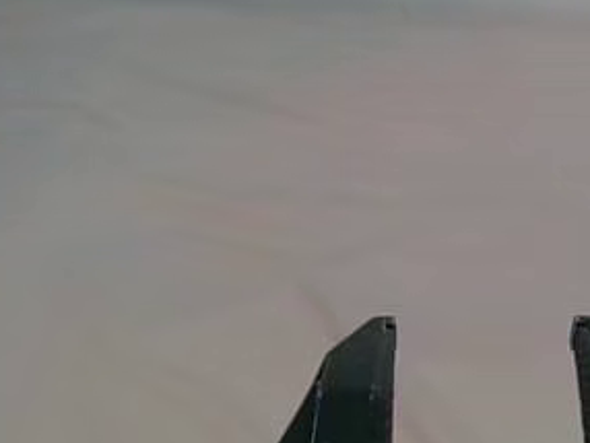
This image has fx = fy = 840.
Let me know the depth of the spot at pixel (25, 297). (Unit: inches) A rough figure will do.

about 25 in

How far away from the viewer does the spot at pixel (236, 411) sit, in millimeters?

about 522 mm

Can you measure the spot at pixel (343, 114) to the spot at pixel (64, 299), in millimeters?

about 305 mm

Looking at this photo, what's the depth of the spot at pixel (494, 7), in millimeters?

about 879 mm

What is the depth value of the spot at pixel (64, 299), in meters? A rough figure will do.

about 0.63 m

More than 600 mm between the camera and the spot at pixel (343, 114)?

yep

